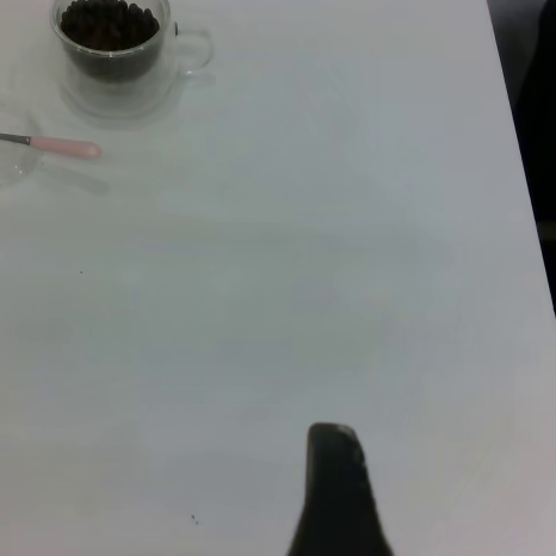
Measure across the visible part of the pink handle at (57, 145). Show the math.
Physical size ≈ 5.5 cm
Endpoints: (30, 142), (101, 152)
Size in pixels = √((101 − 30)² + (152 − 142)²) = 72 px
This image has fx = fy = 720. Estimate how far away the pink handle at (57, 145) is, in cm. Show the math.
Distance = focal length × physical size ÷ size in pixels = 720 × 5.5 ÷ 72 = 55.0 cm
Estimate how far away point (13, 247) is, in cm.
52.0
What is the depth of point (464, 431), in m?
0.476
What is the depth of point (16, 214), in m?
0.534
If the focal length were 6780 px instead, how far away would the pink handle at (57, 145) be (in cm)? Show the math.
Distance = focal length × physical size ÷ size in pixels = 6780 × 5.5 ÷ 72 = 517.9 cm
